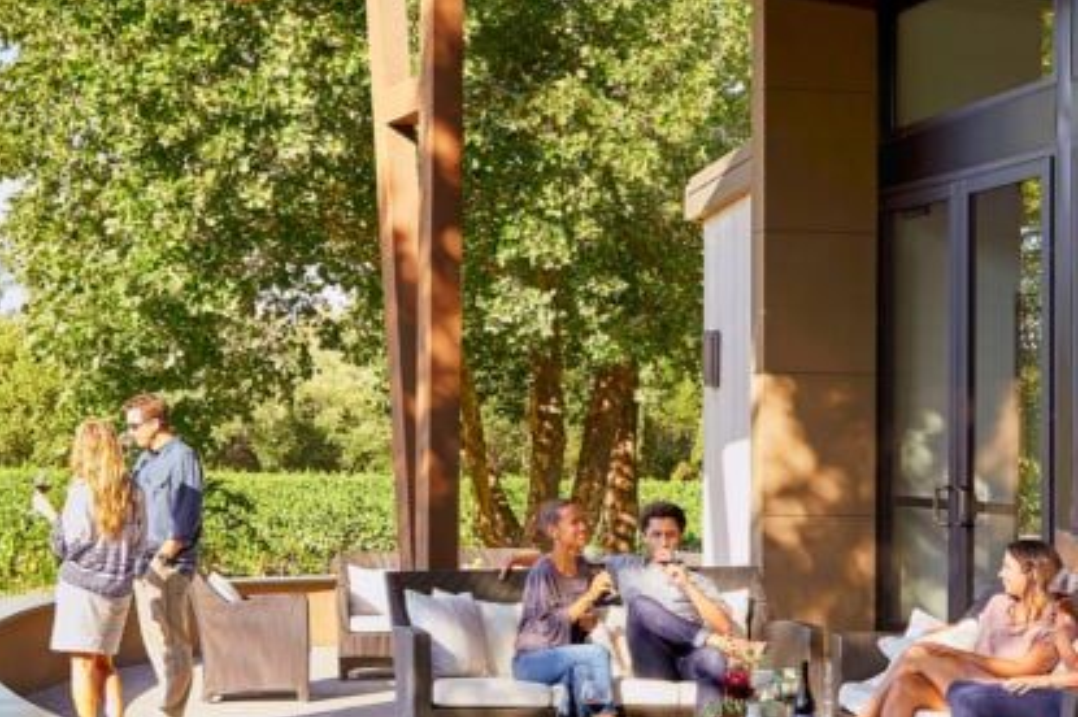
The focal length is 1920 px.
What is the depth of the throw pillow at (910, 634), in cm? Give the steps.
Opposite edges: (880, 651), (934, 614)
Actual size ≈ 27.3 cm
Size in pixels = √((934 − 880)² + (651 − 614)²) = 65 px
Depth = focal length × actual size ÷ size in pixels = 1920 × 27.3 ÷ 65 = 806.4 cm
